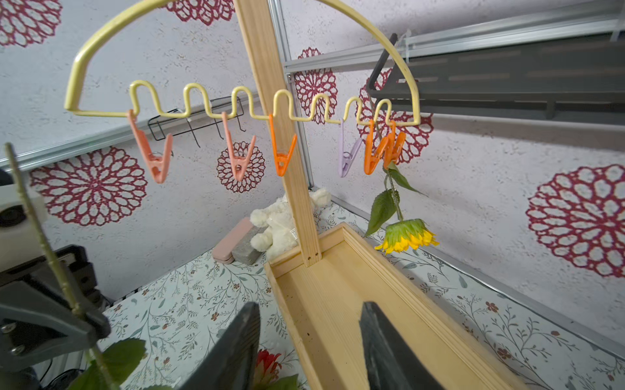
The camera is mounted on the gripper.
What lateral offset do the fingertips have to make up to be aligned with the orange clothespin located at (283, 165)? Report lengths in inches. 1.5 inches to the left, more or less.
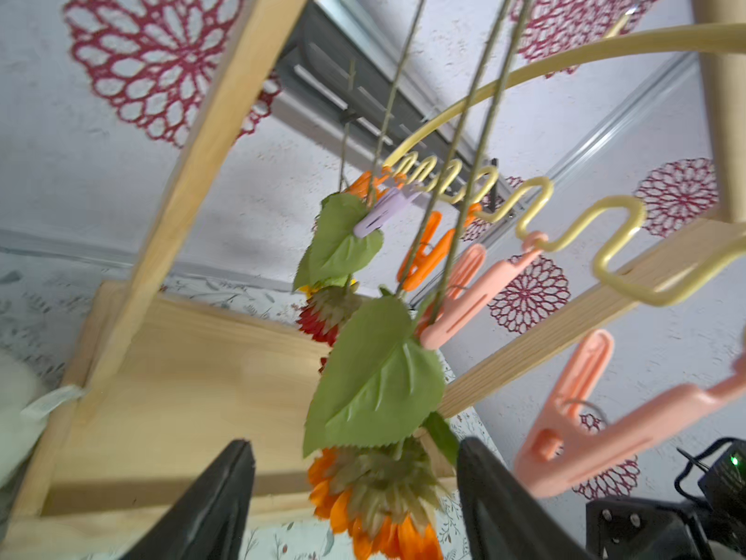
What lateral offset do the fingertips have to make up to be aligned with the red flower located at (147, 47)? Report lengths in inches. 8.4 inches to the left, more or less.
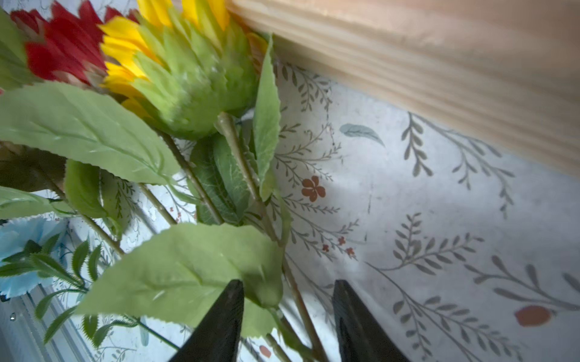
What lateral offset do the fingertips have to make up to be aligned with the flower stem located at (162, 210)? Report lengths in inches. 4.1 inches to the left, more or less.
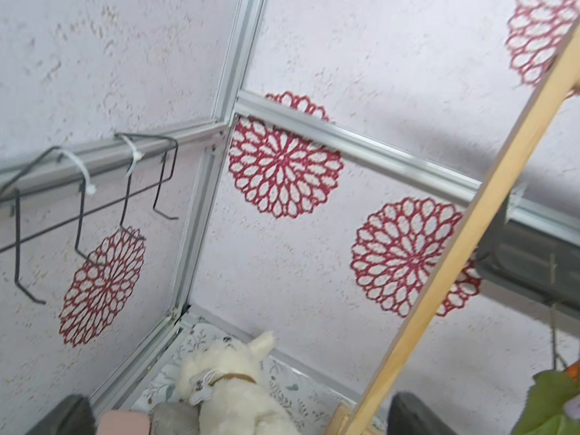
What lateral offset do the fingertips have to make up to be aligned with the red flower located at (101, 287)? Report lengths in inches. 7.9 inches to the left, more or less.
